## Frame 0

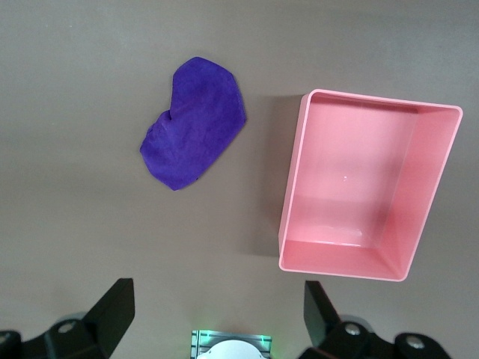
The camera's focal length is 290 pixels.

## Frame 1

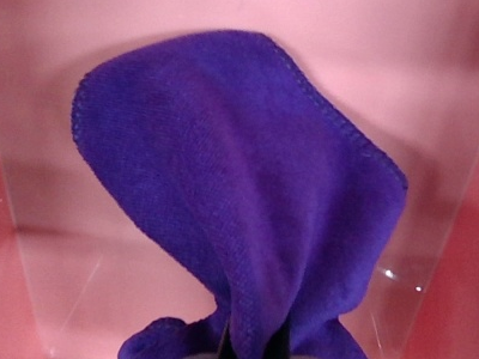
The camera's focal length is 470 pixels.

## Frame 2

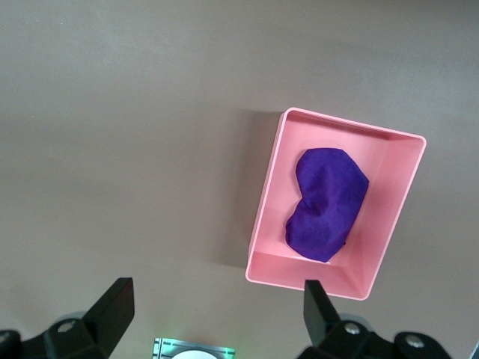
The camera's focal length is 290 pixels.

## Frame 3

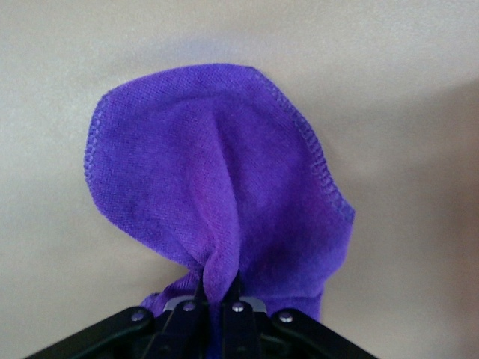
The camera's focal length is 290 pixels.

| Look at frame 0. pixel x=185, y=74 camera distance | 20 inches |
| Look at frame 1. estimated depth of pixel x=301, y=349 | 5 inches |
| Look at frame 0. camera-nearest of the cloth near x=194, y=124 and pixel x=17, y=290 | the cloth near x=194, y=124 |
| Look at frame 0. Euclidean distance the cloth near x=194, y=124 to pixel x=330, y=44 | 11 inches |
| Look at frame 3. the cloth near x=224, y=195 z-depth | 5 inches |
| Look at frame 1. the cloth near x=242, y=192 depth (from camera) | 5 inches |
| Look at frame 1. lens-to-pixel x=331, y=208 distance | 6 inches |
